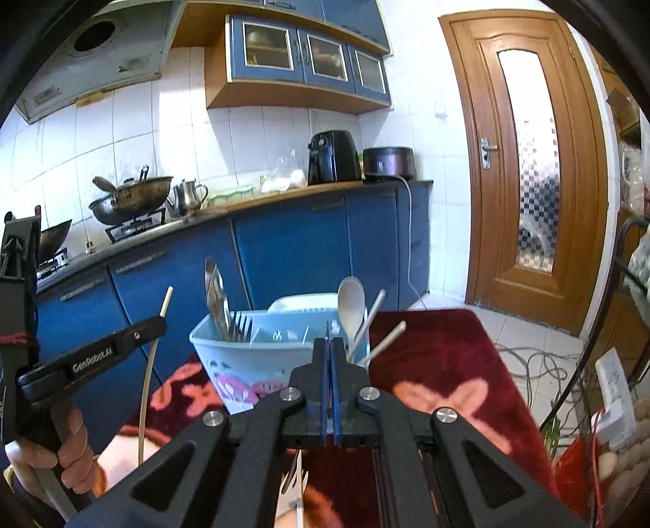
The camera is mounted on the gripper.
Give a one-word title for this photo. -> Kitchen
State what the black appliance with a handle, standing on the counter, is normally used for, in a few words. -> Air frying food
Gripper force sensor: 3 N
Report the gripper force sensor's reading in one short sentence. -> The gripper force sensor reads 3 N.
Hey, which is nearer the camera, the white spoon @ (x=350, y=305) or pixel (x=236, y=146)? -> The white spoon @ (x=350, y=305)
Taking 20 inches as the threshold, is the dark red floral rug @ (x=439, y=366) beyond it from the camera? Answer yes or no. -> No
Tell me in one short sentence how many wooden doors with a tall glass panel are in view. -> There is one wooden door with a tall glass panel.
